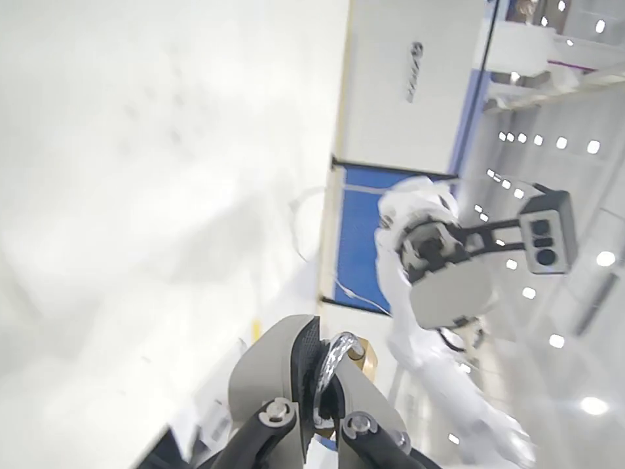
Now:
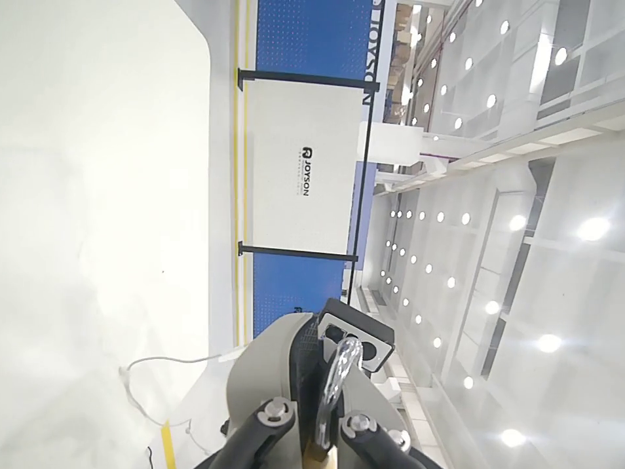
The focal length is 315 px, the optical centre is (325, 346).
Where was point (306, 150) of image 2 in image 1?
[416, 46]
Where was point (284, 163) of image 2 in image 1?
[391, 60]
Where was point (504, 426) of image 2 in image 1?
[587, 392]
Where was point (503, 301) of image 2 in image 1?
[620, 252]
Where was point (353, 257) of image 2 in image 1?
[455, 178]
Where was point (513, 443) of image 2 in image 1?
[594, 411]
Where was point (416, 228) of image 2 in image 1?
[528, 156]
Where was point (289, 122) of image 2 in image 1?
[400, 16]
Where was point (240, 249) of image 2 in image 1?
[333, 162]
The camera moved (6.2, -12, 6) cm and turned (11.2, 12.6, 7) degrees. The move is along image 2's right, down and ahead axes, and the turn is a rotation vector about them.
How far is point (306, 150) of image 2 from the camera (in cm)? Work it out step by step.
Same point in image 1: (416, 46)
Lens distortion: too large to triangulate
Depth ≈ 274.4 cm
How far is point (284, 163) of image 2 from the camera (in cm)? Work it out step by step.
Same point in image 1: (391, 60)
Lens distortion: too large to triangulate
Depth ≈ 279.8 cm
